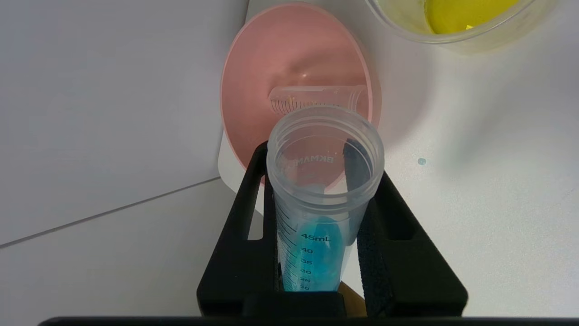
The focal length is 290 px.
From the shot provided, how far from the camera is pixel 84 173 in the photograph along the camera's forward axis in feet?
0.916

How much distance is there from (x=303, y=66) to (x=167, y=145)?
0.182m

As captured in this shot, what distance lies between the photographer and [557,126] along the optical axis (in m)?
0.194

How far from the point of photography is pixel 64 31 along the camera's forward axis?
214mm

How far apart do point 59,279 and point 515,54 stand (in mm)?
466

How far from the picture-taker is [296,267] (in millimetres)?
115

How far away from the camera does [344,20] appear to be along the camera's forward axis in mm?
268

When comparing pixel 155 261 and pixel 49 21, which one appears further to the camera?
pixel 155 261

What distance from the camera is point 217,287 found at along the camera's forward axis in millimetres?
66

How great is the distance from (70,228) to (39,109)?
13.2 cm

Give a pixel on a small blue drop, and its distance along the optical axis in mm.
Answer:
(421, 161), 253 mm

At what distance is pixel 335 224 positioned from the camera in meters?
0.092

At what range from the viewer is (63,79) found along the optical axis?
0.751ft

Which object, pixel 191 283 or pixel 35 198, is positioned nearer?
pixel 35 198

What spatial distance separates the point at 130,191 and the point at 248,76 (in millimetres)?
190

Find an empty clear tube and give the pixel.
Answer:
(316, 97)

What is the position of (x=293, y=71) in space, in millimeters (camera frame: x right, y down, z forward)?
(7, -88, 288)

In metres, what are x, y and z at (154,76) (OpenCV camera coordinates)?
(-0.130, -0.083, 0.286)
